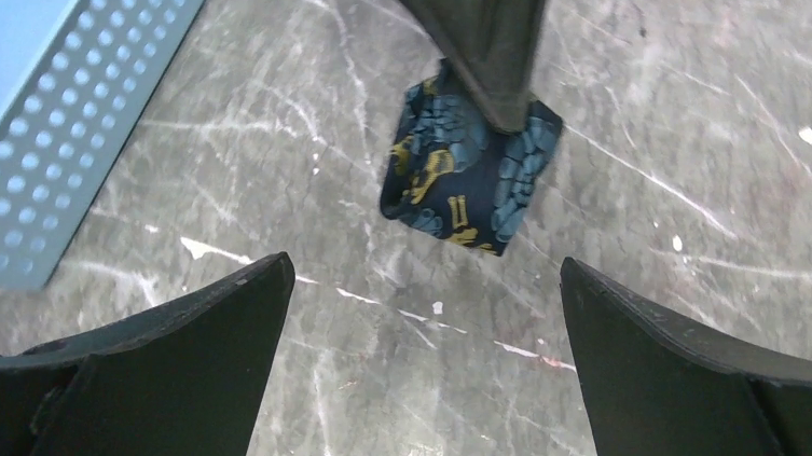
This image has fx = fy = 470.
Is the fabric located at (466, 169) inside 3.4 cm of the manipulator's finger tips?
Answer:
No
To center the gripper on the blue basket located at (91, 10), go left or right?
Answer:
Left
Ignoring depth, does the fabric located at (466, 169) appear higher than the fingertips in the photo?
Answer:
Yes
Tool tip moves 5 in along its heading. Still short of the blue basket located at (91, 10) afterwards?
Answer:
Yes
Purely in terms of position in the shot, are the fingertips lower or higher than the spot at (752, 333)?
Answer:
Higher
